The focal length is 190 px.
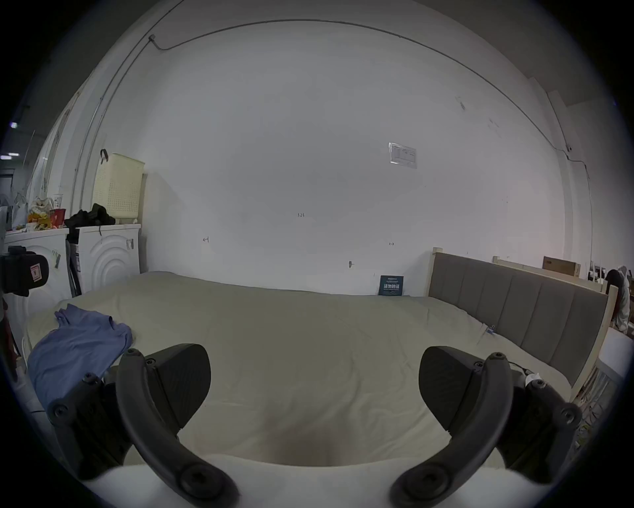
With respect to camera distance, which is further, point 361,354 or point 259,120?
point 259,120

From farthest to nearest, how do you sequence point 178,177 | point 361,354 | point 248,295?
point 178,177
point 248,295
point 361,354

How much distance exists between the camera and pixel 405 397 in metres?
0.334

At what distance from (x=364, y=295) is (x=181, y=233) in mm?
1364

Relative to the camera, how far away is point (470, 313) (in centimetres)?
69.5

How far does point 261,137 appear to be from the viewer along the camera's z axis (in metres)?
1.075

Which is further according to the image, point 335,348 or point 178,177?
point 178,177

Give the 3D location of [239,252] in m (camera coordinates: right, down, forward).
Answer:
(-0.505, -0.011, 1.157)

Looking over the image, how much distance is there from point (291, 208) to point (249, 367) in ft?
3.050

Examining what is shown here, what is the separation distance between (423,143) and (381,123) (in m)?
0.357

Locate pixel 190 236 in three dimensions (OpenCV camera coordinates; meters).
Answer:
(-0.893, -0.124, 1.132)

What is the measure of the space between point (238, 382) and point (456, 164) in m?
1.845

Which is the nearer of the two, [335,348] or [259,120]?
[335,348]

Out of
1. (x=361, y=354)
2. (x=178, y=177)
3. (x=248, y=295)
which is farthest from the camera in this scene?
(x=178, y=177)

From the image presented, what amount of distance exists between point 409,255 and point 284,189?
943mm

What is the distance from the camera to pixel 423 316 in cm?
78.3

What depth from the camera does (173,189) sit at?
1084 mm

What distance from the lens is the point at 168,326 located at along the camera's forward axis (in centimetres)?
49.1

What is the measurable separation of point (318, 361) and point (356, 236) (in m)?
0.847

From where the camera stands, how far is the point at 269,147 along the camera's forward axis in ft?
3.564

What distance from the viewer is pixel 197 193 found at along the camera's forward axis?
1100 millimetres

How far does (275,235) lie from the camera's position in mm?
1153

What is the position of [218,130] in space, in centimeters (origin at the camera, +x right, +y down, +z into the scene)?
(-72.1, -90.5, 104.9)
